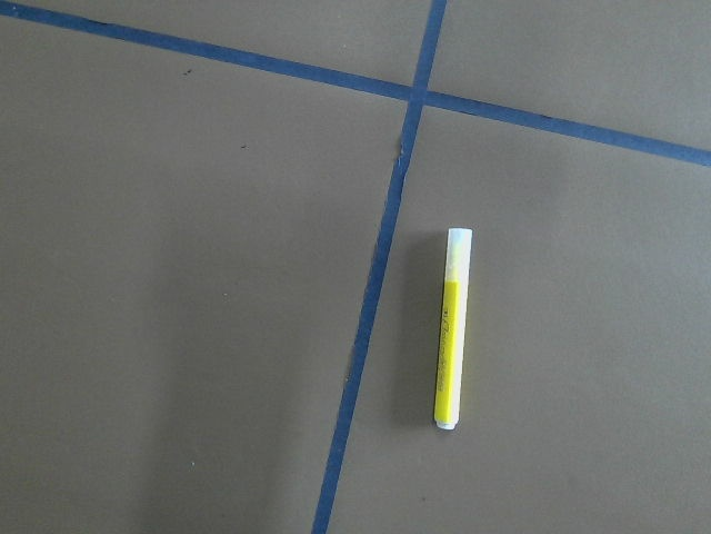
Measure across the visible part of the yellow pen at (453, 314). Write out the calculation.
Actual size ≈ 13.4 cm
Edges: (445, 429), (460, 228)
Apparent size = √((460 − 445)² + (429 − 228)²) = 202 px
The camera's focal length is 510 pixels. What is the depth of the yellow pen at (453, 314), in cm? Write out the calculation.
Depth = focal length × actual size / apparent size = 510 × 13.4 / 202 = 33.8 cm
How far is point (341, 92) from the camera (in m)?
0.358
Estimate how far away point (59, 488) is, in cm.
35.6
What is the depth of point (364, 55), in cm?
35.8
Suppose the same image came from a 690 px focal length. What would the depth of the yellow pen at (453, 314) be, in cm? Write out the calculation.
Depth = focal length × actual size / apparent size = 690 × 13.4 / 202 = 45.8 cm
